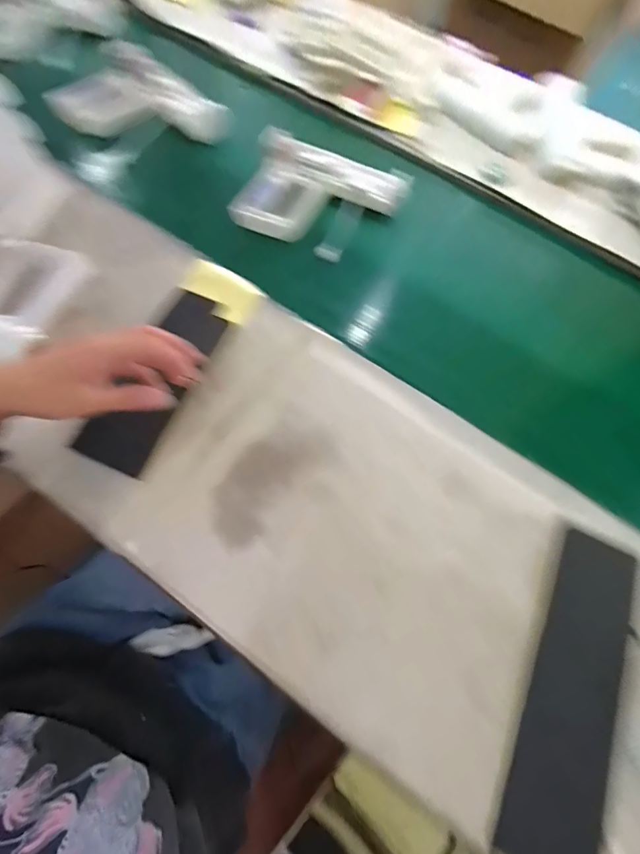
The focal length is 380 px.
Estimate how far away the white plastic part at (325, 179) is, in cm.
57.6
